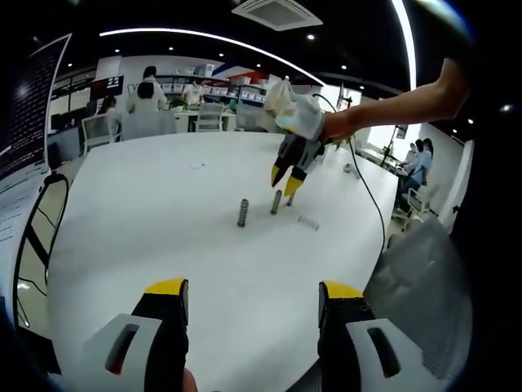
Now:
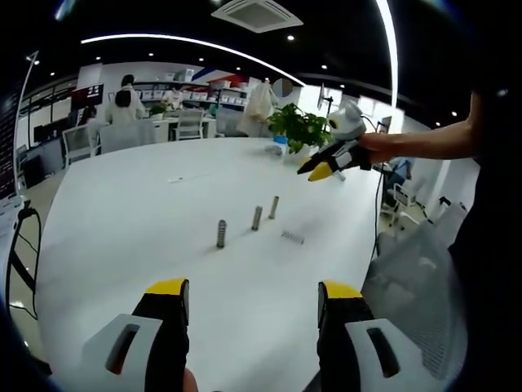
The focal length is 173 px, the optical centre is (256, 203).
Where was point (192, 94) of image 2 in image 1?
[212, 89]
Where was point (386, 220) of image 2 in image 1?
[398, 224]
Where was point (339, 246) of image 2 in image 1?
[351, 236]
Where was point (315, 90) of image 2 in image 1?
[334, 90]
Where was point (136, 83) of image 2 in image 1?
[156, 76]
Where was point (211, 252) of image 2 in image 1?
[232, 230]
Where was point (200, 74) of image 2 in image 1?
[220, 70]
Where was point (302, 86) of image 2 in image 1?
[321, 86]
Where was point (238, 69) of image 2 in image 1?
[258, 65]
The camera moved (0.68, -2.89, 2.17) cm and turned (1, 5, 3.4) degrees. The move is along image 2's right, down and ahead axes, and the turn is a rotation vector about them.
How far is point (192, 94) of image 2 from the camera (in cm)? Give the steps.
In image 1: (212, 89)
Lens distortion: too large to triangulate
Depth ≈ 454.3 cm
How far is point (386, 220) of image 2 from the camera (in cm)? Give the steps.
In image 1: (398, 224)
Lens distortion: too large to triangulate
Depth ≈ 240.5 cm
